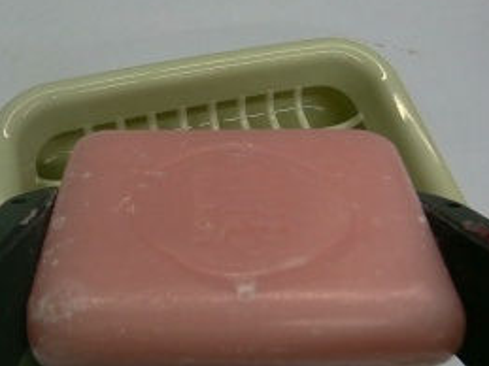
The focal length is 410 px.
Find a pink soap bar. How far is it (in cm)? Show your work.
Location: (240, 263)
Opposite edges: (44, 254), (438, 254)
Apparent size = 438 − 44 = 394 px
Actual size ≈ 7.0 cm
Distance = focal length × actual size ÷ apparent size = 410 × 7.0 ÷ 394 = 7.3 cm
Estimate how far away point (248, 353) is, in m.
0.065
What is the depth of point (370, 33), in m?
0.174
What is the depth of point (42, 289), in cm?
6.9
